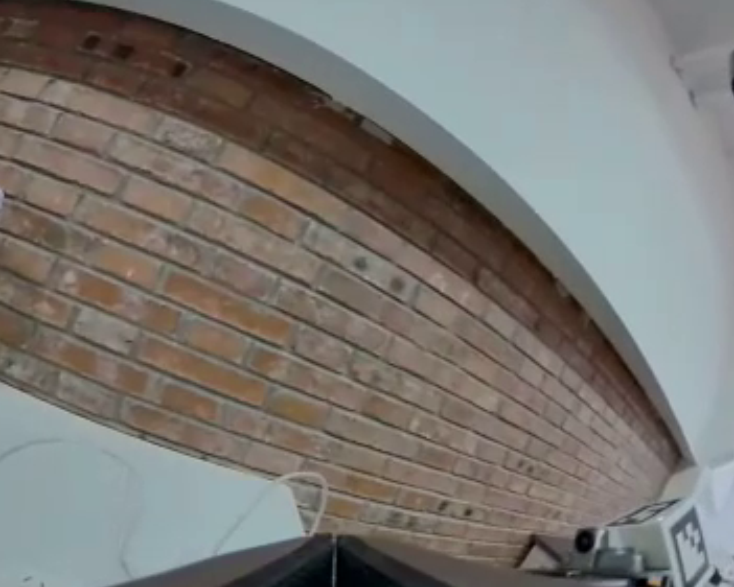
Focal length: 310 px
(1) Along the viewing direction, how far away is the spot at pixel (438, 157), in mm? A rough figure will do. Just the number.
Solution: 593
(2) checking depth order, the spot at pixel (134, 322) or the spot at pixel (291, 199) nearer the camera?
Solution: spot at pixel (134, 322)
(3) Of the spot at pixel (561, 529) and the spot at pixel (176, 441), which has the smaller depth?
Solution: spot at pixel (176, 441)
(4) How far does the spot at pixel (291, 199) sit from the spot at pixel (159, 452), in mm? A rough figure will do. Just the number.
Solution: 503
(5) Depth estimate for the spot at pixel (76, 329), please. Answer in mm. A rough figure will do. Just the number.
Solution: 410
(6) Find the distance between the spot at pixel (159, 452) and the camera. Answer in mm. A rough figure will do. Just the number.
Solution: 427
